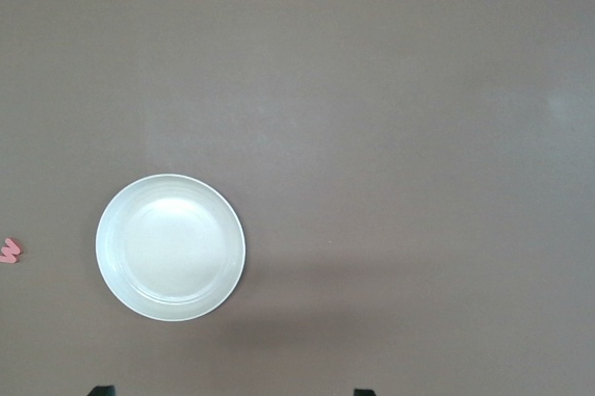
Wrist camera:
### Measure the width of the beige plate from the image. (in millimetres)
200 millimeters

